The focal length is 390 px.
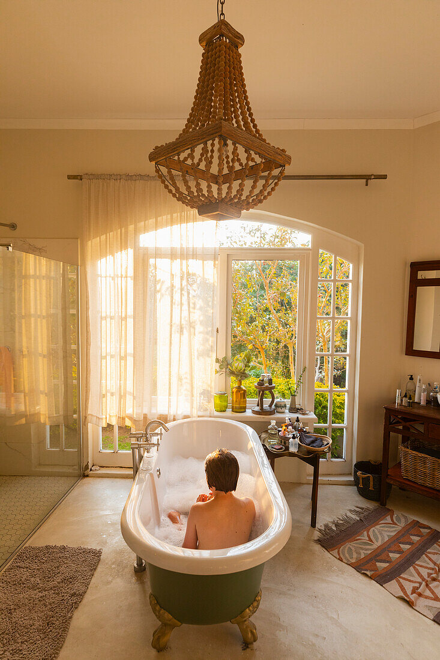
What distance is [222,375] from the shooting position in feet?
11.4

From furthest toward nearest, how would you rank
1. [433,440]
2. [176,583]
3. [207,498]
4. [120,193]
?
[120,193] → [433,440] → [207,498] → [176,583]

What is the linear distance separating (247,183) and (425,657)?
3.09 m

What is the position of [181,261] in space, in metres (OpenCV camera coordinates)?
(-0.31, -0.55, 3.12)

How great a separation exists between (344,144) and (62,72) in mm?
2128

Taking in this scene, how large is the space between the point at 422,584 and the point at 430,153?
2.96 meters

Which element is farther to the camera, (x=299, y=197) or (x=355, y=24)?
(x=299, y=197)

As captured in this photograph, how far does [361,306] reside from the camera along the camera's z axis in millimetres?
3230

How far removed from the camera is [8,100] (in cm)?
288

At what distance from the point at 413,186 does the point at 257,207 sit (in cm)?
127

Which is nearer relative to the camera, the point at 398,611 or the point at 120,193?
the point at 398,611

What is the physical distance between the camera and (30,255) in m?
2.64

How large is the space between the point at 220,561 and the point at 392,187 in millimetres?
2985

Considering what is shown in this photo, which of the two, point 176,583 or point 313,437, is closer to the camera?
point 176,583

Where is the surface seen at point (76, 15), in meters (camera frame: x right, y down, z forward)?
(-0.75, -1.64, 2.01)

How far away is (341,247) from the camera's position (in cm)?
331

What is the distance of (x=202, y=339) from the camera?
10.3ft

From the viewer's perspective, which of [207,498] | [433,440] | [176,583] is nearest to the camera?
[176,583]

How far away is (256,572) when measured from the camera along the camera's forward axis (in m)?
1.57

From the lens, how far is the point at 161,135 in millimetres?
3148

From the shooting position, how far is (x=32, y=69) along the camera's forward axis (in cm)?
248

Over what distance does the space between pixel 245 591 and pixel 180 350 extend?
1.86 m

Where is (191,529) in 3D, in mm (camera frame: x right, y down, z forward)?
(-124, 876, 1690)
